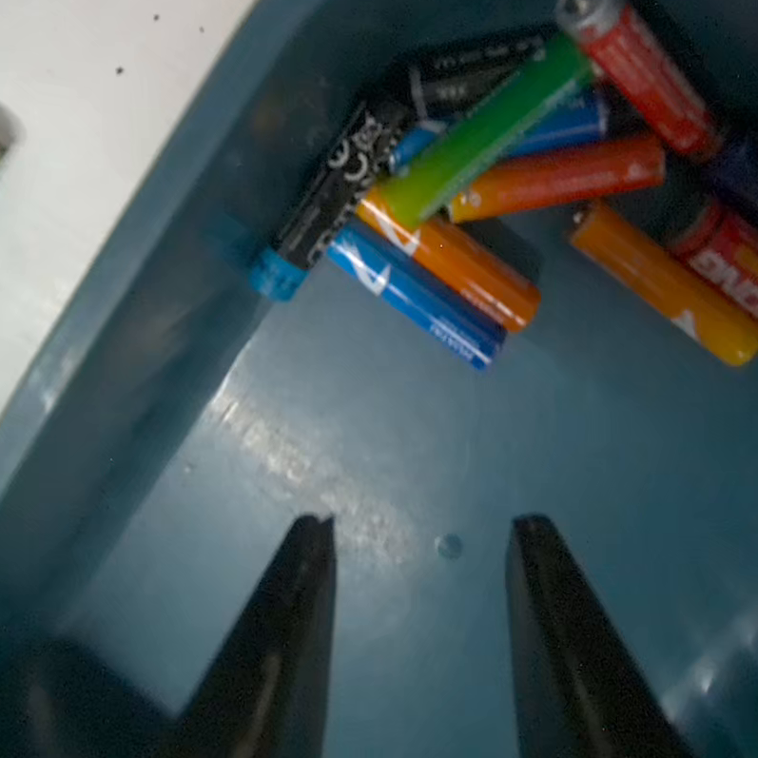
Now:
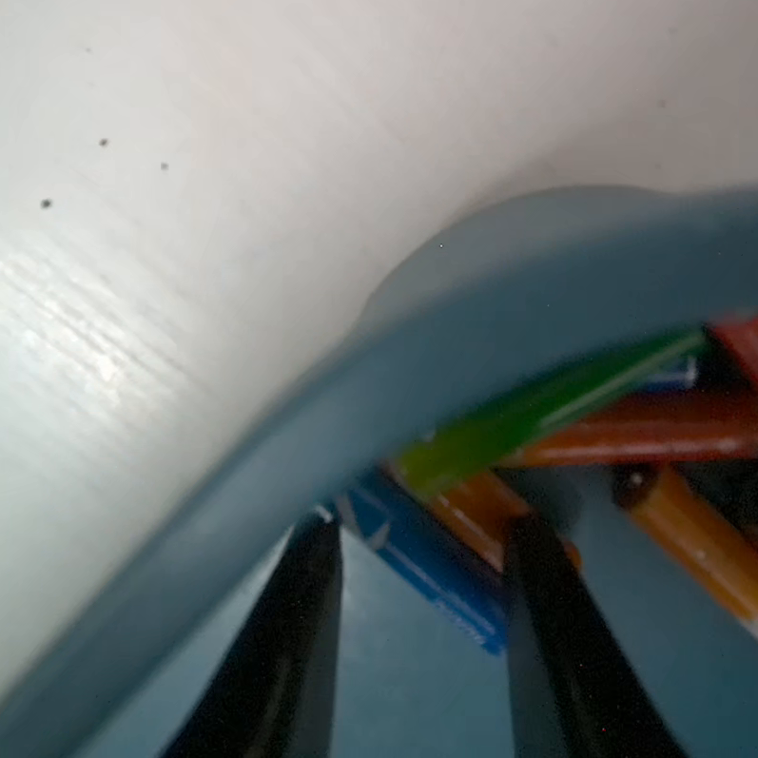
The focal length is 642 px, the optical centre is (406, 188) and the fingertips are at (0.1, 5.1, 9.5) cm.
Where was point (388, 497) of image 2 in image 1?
[382, 248]
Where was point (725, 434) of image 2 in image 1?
[631, 161]
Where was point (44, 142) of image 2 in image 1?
[111, 21]
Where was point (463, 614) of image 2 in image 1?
[453, 338]
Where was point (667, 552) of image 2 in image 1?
[607, 268]
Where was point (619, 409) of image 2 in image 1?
[551, 160]
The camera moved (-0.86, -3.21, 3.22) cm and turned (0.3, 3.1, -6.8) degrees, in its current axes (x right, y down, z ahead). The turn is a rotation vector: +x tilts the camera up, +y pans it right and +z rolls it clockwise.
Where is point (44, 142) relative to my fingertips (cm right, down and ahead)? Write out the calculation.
Same point in image 1: (111, 21)
Lens distortion: small
Corrected for the turn = (111, 21) rotated by (-0.3, -3.1, 6.8) degrees = (91, -16)
Disparity in y = -16 - 142 = -158 px
Pixels from centre = -16 - 188 = -204 px
Depth = (focal length × move down - pixels from centre × move ahead) / disparity = (642 × (-3.21) - (-204) × 3.22) / (-158) = (-2060.82 - (-656.88)) / (-158) = -1403.94 / (-158) = 8.9 cm
Right of the camera = (x - centre x) × depth / focal length = (44 - 406) × 8.9 / 642 = -5.0 cm
Down from the camera = (y - centre y) × depth / focal length = (142 - 188) × 8.9 / 642 = -0.6 cm
Offset = (right, down, depth) - fingertips = (-5.0, -0.6, 8.9) - (0.1, 5.1, 9.5) = (-5.1, -5.7, -0.6) cm
Between the fingers? no
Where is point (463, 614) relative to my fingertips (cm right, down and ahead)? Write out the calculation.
Same point in image 1: (453, 338)
Lens distortion: small
Corrected for the turn = (453, 338) rotated by (-0.3, -3.1, 6.8) degrees = (400, 344)
Disparity in y = 344 - 614 = -270 px
Pixels from centre = 344 - 188 = 156 px
Depth = (focal length × move down - pixels from centre × move ahead) / disparity = (642 × (-3.21) - 156 × 3.22) / (-270) = (-2060.82 - 502.32) / (-270) = -2563.14 / (-270) = 9.5 cm
Right of the camera ≈ 0.8 cm
Down from the camera ≈ 5.9 cm
Offset = (right, down, depth) - fingertips = (0.8, 5.9, 9.5) - (0.1, 5.1, 9.5) = (0.7, 0.8, 0.0) cm
Between the fingers? yes
